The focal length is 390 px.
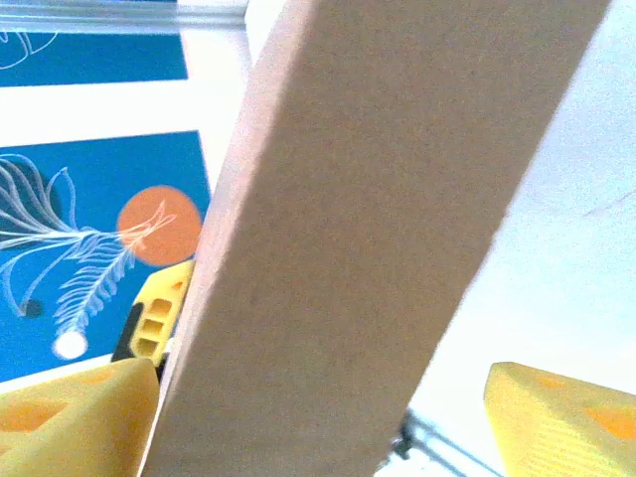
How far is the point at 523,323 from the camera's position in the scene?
0.30 meters

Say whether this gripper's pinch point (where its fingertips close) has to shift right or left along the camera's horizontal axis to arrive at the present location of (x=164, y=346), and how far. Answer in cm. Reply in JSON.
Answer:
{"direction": "left", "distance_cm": 9.1}

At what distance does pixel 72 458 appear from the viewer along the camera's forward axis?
6.4 cm

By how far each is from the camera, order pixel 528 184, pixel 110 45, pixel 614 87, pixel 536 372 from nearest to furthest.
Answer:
pixel 536 372
pixel 614 87
pixel 528 184
pixel 110 45

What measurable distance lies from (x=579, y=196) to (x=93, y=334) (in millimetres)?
792

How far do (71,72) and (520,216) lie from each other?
82.9cm

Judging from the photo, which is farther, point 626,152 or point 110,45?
point 110,45

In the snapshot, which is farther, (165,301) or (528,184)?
(528,184)

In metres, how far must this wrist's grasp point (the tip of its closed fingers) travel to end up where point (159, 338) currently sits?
0.17

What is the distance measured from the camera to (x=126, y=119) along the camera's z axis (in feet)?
2.55

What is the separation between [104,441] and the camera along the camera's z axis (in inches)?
2.89

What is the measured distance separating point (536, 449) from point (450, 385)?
35.8cm

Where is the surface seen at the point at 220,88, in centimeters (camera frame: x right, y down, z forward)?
(-20.9, -32.6, 84.6)

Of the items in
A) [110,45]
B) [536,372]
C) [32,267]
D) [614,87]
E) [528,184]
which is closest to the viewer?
[536,372]

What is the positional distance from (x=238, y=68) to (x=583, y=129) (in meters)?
0.78

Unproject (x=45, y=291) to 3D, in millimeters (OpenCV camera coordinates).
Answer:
(-496, 97, 708)

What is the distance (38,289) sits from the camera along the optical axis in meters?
0.70

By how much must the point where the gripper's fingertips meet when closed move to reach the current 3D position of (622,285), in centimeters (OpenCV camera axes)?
(18.2, -0.5, 13.7)

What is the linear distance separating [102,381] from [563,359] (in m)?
0.30

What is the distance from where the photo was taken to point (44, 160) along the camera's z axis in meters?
0.72

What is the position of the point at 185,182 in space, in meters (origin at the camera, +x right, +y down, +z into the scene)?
(-0.272, -0.117, 0.811)

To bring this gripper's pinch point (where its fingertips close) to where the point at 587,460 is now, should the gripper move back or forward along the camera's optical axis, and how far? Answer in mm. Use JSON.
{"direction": "back", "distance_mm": 33}

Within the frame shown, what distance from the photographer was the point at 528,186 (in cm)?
27.7

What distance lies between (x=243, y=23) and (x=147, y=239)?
51.3cm

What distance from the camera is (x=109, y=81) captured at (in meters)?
0.77

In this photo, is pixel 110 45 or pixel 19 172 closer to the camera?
pixel 19 172

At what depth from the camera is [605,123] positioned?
224 millimetres
